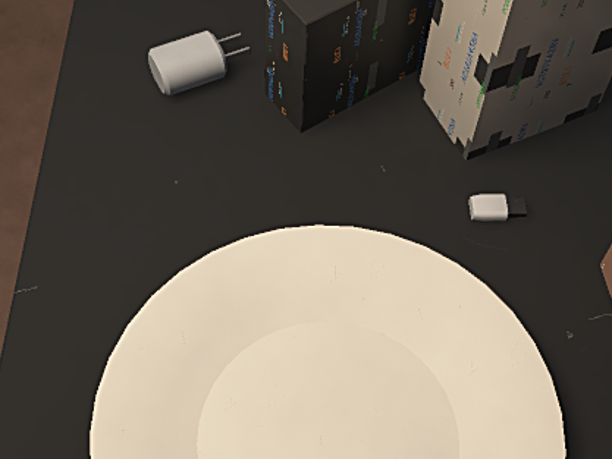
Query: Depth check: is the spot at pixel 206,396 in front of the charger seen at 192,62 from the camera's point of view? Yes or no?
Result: yes
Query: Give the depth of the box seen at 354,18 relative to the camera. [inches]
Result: 21.9
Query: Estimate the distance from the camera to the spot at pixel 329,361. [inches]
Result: 20.7
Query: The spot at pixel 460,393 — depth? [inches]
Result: 20.3
